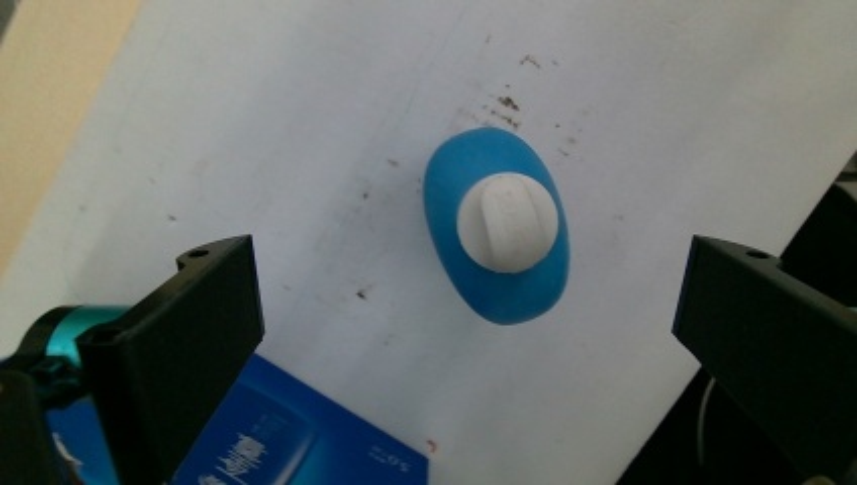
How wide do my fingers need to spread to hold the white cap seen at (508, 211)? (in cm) 3.1 centimetres
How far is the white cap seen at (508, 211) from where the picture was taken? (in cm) 13.1 centimetres
